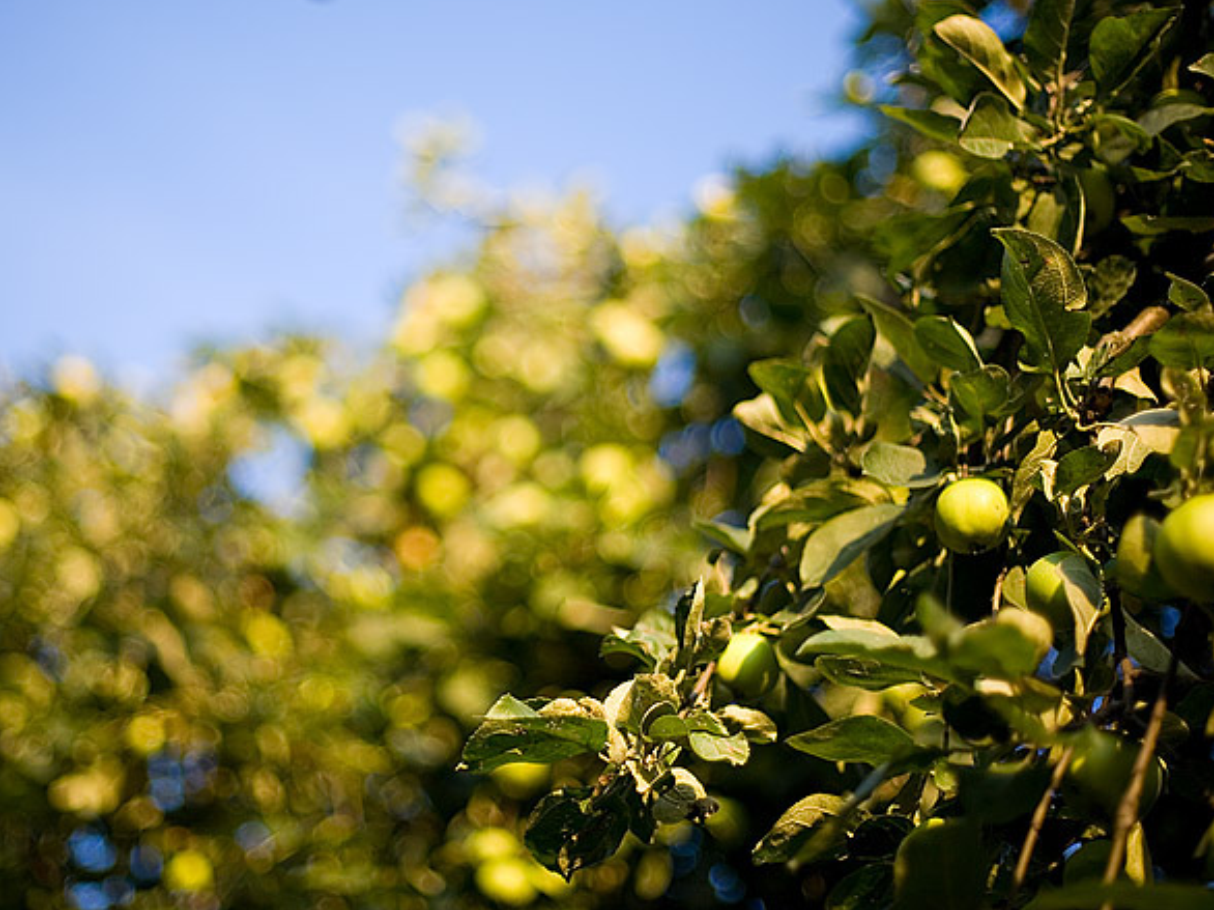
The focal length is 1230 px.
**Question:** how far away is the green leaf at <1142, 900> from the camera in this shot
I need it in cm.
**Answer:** 51.7

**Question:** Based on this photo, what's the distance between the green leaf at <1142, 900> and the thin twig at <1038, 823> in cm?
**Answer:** 13.2

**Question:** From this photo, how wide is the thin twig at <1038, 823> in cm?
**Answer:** 0.5

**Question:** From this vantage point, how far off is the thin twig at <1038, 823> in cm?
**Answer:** 64.8

